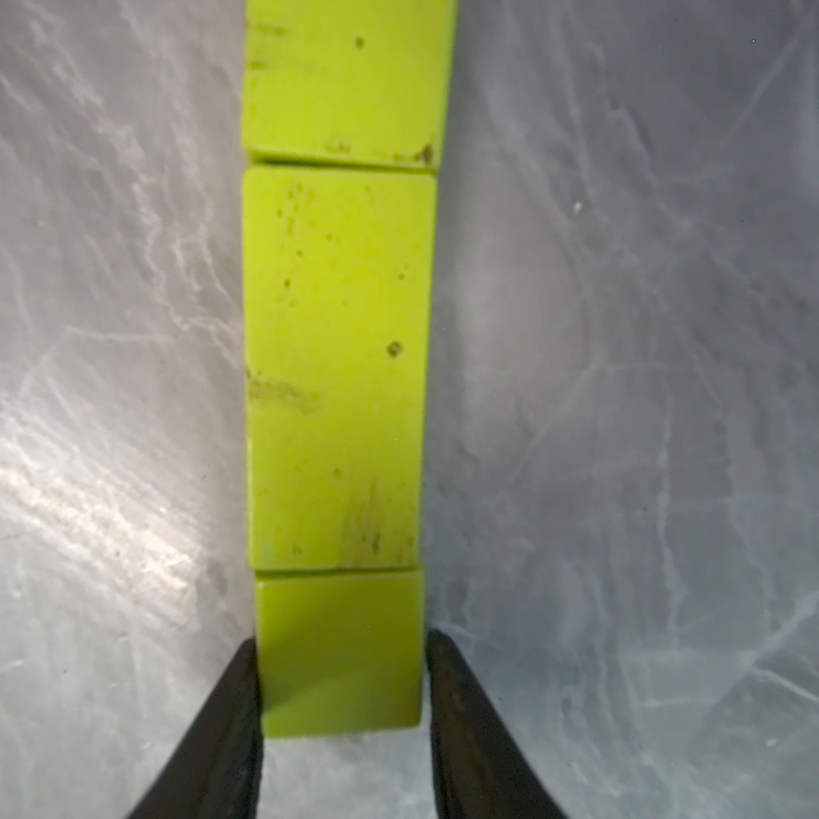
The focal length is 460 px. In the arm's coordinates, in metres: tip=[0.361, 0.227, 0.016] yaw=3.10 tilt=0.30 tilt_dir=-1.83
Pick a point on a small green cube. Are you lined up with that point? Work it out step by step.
Small green cube: at (340, 611)
Where the gripper would land: (351, 662)
Gap right in the image ≈ -0.004 m
Gap up in the image ≈ 0.018 m
Image right, in the arm's axes = (cos(yaw), sin(yaw)) = (cos(3.10), sin(3.10)) = (-0.999, 0.042)
Image up, in the arm's axes = (-sin(yaw), cos(yaw)) = (-0.042, -0.999)
Move = gap right × image right + gap up × image up = -0.004 × (-0.999, 0.042) + 0.018 × (-0.042, -0.999) = (0.003, -0.018) m
New position = tip + move = (0.361, 0.227) + (0.003, -0.018) = (0.364, 0.209) m
Distance to move = √(0.003² + (-0.018)²) = 0.018 m
Lined up (within 0.02 m)? 0.018 < 0.02, so yes
